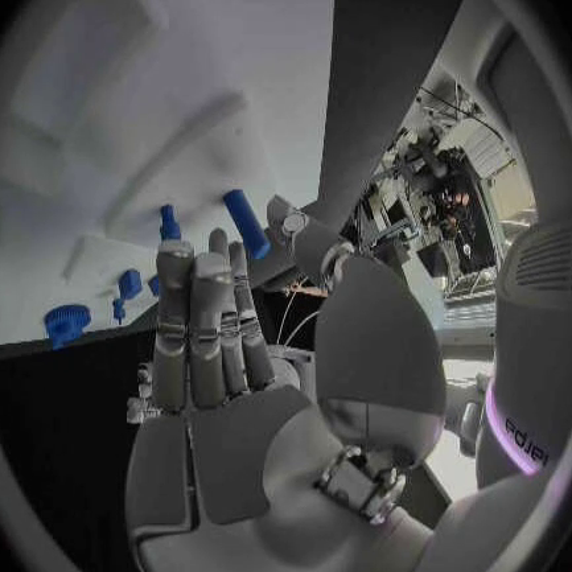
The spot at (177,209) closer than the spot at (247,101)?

no

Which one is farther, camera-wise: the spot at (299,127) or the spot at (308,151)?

spot at (308,151)

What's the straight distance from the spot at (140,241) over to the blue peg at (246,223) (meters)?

0.086

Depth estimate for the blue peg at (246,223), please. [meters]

0.113

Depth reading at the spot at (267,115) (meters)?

0.082

